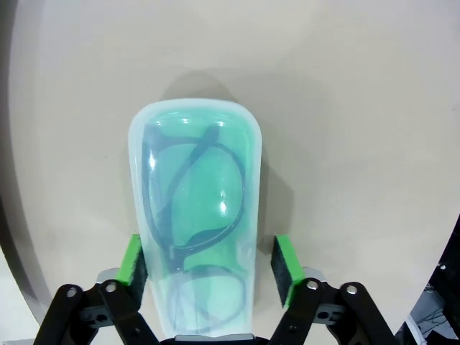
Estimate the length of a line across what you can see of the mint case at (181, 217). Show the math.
Actual span ≈ 6.1 cm
Edges: (137, 219), (257, 215)
Apparent span = √((257 - 137)² + (219 - 215)²) = 120 px
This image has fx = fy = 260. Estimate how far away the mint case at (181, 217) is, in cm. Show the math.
Distance from the camera = focal length · actual span / apparent span = 260 · 6.1 / 120 = 13.2 cm
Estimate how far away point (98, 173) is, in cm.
14.4
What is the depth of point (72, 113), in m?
0.132
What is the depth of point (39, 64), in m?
0.122
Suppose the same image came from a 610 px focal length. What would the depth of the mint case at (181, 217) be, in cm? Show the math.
Distance from the camera = focal length · actual span / apparent span = 610 · 6.1 / 120 = 31.0 cm
